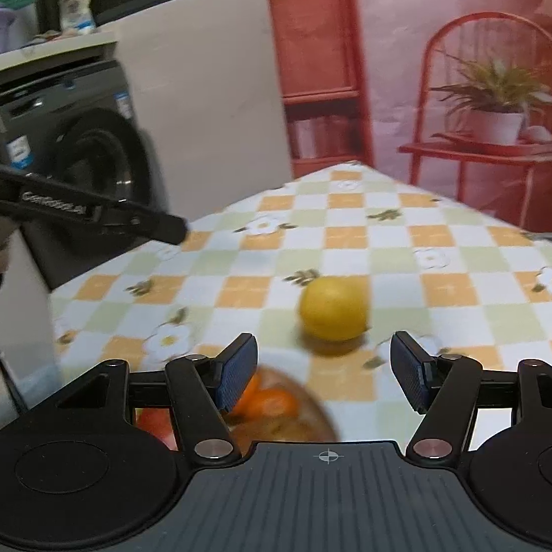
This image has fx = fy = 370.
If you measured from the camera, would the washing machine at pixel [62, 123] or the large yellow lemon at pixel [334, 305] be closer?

large yellow lemon

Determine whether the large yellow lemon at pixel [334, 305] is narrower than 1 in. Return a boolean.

False

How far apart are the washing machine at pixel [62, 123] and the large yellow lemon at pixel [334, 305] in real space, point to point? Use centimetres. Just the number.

101.2

